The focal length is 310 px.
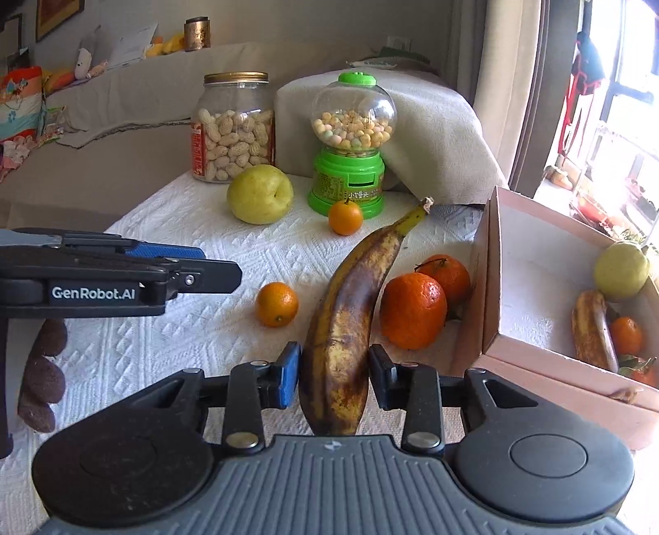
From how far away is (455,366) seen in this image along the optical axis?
17.7 centimetres

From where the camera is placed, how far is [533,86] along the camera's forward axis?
0.367 m

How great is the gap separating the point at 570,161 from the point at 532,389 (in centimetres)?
323.1

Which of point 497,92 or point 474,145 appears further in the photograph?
point 497,92

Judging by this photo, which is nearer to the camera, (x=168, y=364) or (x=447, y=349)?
(x=168, y=364)

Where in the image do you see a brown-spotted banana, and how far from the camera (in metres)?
[350,313], 0.142 metres

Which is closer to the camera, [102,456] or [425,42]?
[102,456]

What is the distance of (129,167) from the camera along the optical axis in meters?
0.611

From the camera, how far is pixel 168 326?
0.200 m

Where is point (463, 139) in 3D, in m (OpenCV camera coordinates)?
(0.135, -0.143, 0.274)

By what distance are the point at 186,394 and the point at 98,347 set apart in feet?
0.570

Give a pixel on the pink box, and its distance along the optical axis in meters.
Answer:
(490, 288), 0.164 meters

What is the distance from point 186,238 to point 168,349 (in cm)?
13.1

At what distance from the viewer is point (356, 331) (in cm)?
13.6

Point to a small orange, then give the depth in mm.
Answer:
[276,303], 197 mm

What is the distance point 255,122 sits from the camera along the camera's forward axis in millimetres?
338

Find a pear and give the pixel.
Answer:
(621, 270)

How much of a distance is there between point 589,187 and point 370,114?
108.75 inches

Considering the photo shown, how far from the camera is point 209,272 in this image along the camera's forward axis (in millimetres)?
152

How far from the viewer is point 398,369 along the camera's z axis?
3.96 inches

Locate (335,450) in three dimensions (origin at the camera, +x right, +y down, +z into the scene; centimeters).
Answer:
(0.1, 3.5, 5.5)
